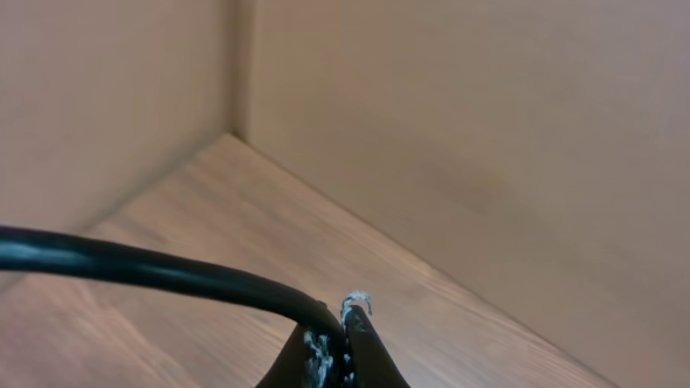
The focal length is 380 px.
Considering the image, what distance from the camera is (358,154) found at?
2.090 ft

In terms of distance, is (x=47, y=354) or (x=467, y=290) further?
(x=467, y=290)

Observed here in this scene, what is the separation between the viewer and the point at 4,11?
1.227ft

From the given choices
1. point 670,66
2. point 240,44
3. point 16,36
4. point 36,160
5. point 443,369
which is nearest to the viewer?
point 670,66

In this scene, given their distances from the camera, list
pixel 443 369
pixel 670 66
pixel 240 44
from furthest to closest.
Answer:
pixel 240 44 > pixel 443 369 > pixel 670 66

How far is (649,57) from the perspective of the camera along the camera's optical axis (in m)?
0.351

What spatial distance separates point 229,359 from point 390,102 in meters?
0.433

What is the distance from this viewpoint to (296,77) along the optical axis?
2.000 feet

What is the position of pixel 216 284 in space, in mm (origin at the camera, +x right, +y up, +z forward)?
(-22, -15, 64)

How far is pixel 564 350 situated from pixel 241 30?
0.763 m

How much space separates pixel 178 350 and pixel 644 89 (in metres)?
0.642

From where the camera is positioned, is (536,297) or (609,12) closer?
(609,12)

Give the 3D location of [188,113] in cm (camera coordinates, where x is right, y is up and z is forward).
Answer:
(-28.9, 14.8, 69.6)

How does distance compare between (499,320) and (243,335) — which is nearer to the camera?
(243,335)

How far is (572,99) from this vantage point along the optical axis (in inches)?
16.05

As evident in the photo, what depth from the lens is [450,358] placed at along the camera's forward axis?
1.994 feet

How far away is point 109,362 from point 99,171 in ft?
0.931

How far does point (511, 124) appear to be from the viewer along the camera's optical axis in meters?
0.462

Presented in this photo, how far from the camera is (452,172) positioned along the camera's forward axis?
1.817 feet

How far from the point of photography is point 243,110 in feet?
2.418

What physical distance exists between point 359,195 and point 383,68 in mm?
255

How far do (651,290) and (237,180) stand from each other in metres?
0.669

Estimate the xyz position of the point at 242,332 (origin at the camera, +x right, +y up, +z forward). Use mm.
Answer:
(-153, -207, 568)
